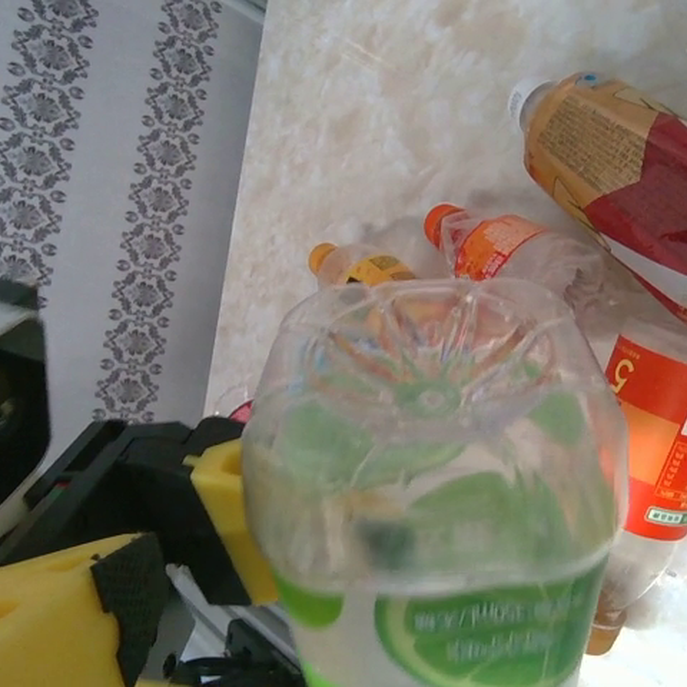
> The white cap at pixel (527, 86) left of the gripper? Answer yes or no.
No.
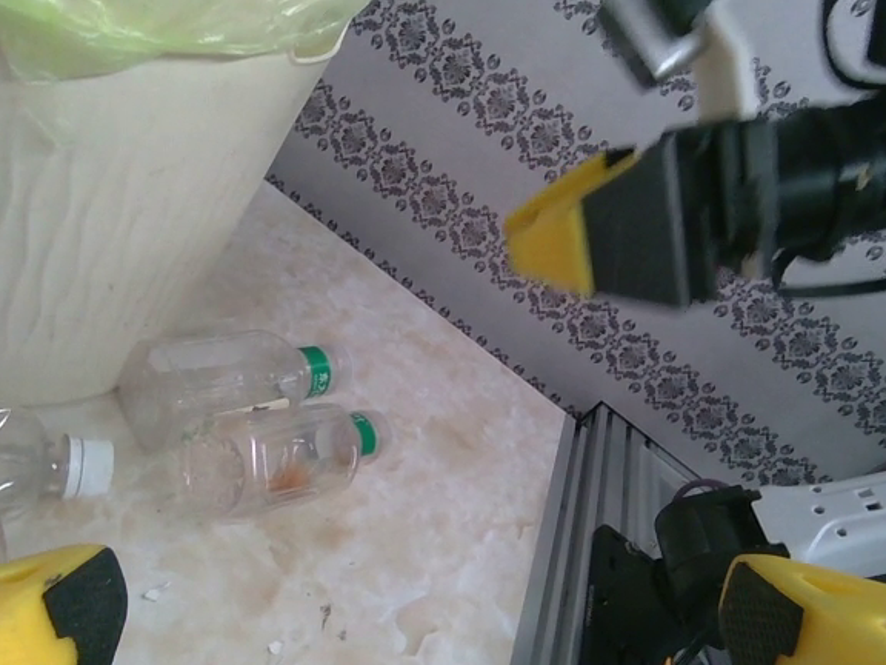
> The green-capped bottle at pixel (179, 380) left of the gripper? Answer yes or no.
Yes.
